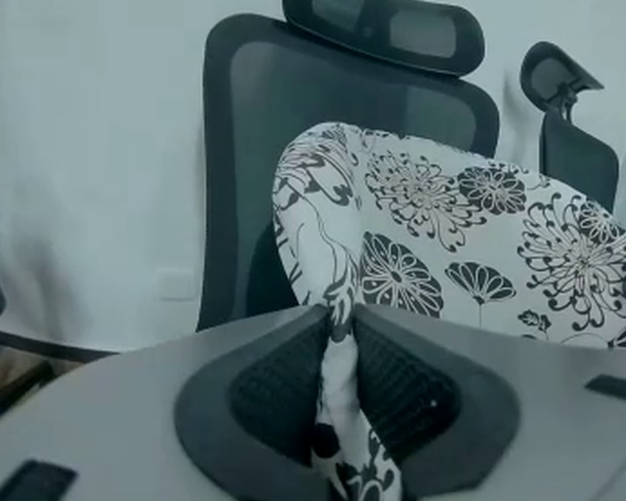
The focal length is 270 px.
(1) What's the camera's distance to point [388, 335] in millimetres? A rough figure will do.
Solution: Approximately 89 millimetres
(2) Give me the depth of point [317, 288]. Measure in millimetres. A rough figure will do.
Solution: Approximately 112 millimetres
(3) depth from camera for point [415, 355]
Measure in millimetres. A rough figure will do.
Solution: Approximately 76 millimetres
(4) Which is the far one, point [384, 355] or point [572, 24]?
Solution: Point [572, 24]
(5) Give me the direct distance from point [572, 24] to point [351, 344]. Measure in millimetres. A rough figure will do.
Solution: Approximately 489 millimetres
